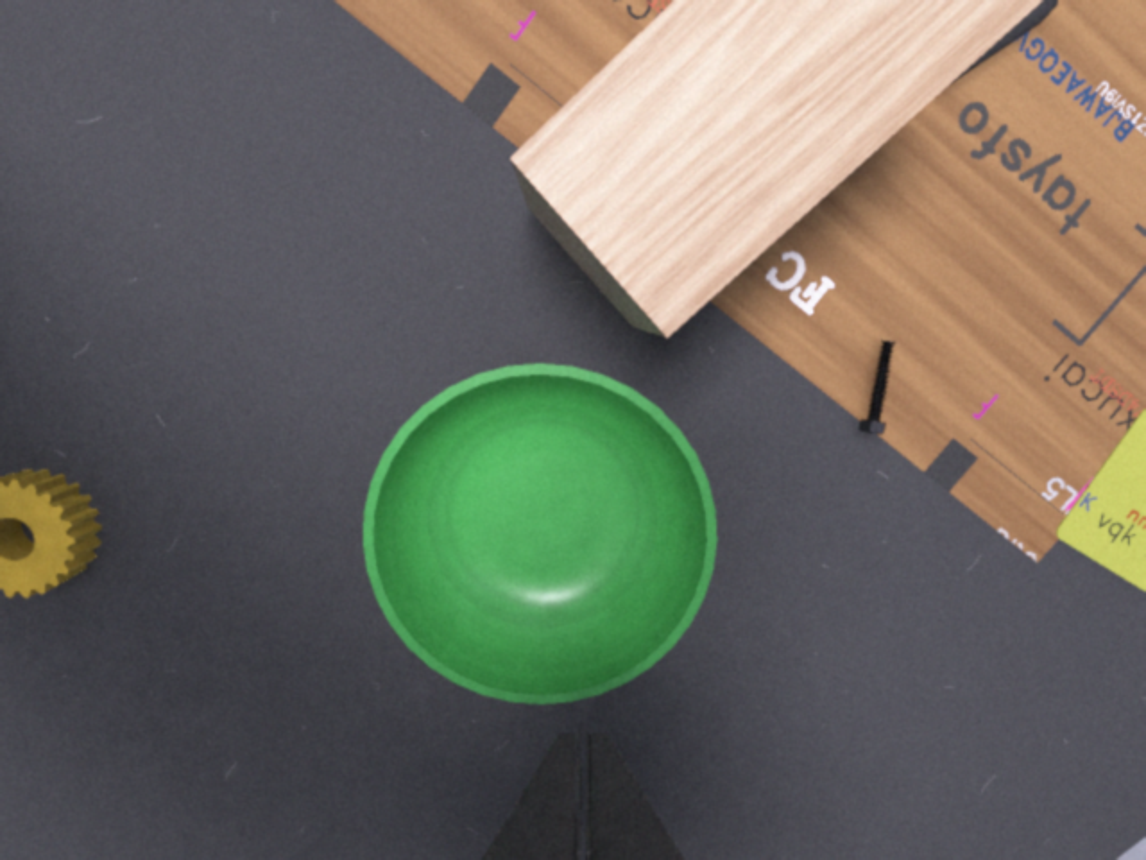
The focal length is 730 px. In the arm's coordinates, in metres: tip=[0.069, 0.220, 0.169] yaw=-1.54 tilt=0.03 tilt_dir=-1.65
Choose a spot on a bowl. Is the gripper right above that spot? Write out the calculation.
Bowl: pixel (539, 533)
Going straight down, the gripper lands at: (574, 573)
Offset right in the image ≈ -0.012 m
Offset up in the image ≈ 0.014 m
Image right, in the arm's axes = (cos(yaw), sin(yaw)) = (cos(-1.54), sin(-1.54)) = (0.031, -1.000)
Image up, in the arm's axes = (-sin(yaw), cos(yaw)) = (1.000, 0.031)
Move = offset right * image right + offset up * image up = -0.012 * (0.031, -1.000) + 0.014 * (1.000, 0.031) = (0.014, 0.012) m
New position = tip + move = (0.069, 0.220) + (0.014, 0.012) = (0.083, 0.232) m
Length of the move = sqrt(0.014^2 + 0.012^2) = 0.018 m
Lined up (within 0.02 m)? 0.018 < 0.02, so yes
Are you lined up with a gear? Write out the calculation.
Gear: pixel (52, 527)
Going straight down, the gripper lands at: (574, 573)
Offset right in the image ≈ -0.169 m
Offset up in the image ≈ 0.021 m
Image right, in the arm's axes = (cos(yaw), sin(yaw)) = (cos(-1.54), sin(-1.54)) = (0.031, -1.000)
Image up, in the arm's axes = (-sin(yaw), cos(yaw)) = (1.000, 0.031)
Move = offset right * image right + offset up * image up = -0.169 * (0.031, -1.000) + 0.021 * (1.000, 0.031) = (0.016, 0.170) m
New position = tip + move = (0.069, 0.220) + (0.016, 0.170) = (0.085, 0.390) m
Length of the move = sqrt(0.016^2 + 0.170^2) = 0.171 m
Lined up (within 0.02 m)? 0.171 >= 0.02, so no
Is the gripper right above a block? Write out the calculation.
Block: pixel (735, 133)
Going straight down, the gripper lands at: (574, 573)
Offset right in the image ≈ 0.034 m
Offset up in the image ≈ 0.128 m
Image right, in the arm's axes = (cos(yaw), sin(yaw)) = (cos(-1.54), sin(-1.54)) = (0.031, -1.000)
Image up, in the arm's axes = (-sin(yaw), cos(yaw)) = (1.000, 0.031)
Move = offset right * image right + offset up * image up = 0.034 * (0.031, -1.000) + 0.128 * (1.000, 0.031) = (0.129, -0.030) m
New position = tip + move = (0.069, 0.220) + (0.129, -0.030) = (0.198, 0.190) m
Length of the move = sqrt(0.129^2 + (-0.030)^2) = 0.132 m
Lined up (within 0.02 m)? 0.132 >= 0.02, so no
